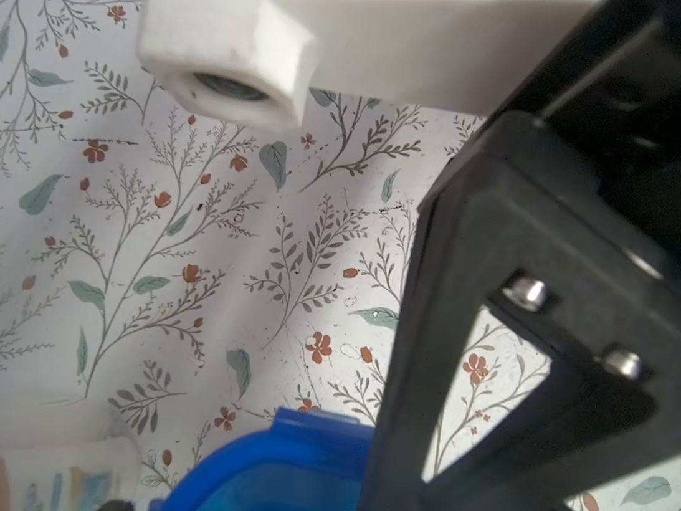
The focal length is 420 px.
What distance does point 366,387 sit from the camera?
9.46 inches

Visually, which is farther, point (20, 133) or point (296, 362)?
point (20, 133)

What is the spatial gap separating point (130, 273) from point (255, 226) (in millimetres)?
82

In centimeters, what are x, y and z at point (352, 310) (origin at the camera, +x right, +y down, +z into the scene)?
(0.7, 3.2, 25.4)

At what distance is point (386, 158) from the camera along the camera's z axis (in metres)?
0.28

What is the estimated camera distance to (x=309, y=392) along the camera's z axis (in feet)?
0.79

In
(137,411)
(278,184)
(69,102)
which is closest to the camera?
(137,411)

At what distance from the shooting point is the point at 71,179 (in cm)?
28.4

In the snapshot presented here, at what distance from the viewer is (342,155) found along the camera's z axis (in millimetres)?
283

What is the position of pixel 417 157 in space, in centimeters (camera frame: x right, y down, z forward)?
(5.0, -5.9, 28.0)

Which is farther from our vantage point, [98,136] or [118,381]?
[98,136]

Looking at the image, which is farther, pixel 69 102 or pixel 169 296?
pixel 69 102

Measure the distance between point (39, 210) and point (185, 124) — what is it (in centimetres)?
10.8

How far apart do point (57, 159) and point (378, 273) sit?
227mm

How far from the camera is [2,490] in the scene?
5.26 inches

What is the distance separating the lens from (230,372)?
0.24 meters

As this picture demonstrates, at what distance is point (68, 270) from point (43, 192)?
5.6cm

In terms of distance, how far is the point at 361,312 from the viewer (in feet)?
0.83

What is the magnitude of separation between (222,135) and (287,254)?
3.61 inches

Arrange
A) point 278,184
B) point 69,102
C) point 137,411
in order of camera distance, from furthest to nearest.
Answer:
point 69,102
point 278,184
point 137,411

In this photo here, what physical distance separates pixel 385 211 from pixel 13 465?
0.702ft

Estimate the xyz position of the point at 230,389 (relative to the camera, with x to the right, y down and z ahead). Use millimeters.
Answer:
(-65, 74, 242)

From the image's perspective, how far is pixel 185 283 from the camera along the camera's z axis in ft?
0.86
